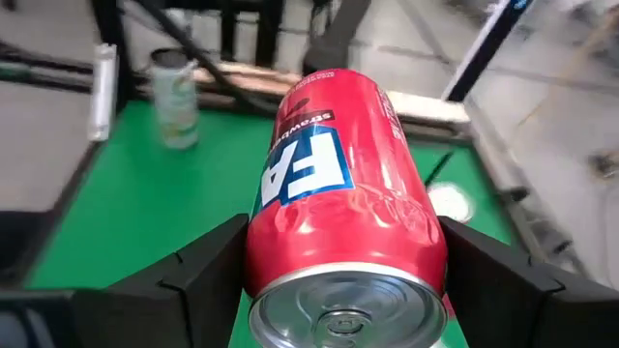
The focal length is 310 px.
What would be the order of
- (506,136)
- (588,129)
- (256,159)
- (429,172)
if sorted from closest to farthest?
1. (256,159)
2. (429,172)
3. (506,136)
4. (588,129)

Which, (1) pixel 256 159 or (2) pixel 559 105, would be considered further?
(2) pixel 559 105

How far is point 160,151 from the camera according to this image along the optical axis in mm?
526

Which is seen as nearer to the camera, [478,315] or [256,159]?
[478,315]

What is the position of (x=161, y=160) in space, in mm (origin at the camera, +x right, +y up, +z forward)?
(-250, 26, 515)

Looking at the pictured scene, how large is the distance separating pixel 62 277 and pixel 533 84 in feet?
13.721

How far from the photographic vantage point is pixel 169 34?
47.9 cm

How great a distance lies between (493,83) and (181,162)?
343.9 centimetres

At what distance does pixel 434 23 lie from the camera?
3675mm

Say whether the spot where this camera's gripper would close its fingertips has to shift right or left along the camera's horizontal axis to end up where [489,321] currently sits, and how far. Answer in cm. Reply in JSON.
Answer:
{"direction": "right", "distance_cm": 3.2}

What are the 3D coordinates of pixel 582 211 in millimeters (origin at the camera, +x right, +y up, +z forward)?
(1855, -238, 2143)

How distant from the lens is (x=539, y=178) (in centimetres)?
229.2

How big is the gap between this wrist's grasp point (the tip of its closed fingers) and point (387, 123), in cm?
4.3

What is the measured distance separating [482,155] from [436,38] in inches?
126.29

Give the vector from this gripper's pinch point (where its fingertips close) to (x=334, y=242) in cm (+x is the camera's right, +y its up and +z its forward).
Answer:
(-0.6, 0.3, -3.3)

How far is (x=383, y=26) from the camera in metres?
3.275

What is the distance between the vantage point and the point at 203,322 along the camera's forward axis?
7.1cm

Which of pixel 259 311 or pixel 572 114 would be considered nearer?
pixel 259 311

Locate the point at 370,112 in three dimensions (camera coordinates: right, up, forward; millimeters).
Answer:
(22, 24, 118)

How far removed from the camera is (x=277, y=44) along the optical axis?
3.232 ft

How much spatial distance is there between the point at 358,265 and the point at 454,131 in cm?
76.3

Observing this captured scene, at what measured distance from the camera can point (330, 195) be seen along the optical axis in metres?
0.084

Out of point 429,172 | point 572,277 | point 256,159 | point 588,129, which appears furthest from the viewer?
point 588,129

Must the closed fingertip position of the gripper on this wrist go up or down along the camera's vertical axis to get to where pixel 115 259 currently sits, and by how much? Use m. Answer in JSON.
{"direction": "down", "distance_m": 0.087}

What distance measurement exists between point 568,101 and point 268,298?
424.3 cm

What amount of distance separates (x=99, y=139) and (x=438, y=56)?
3.243m

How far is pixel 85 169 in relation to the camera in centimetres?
47.1
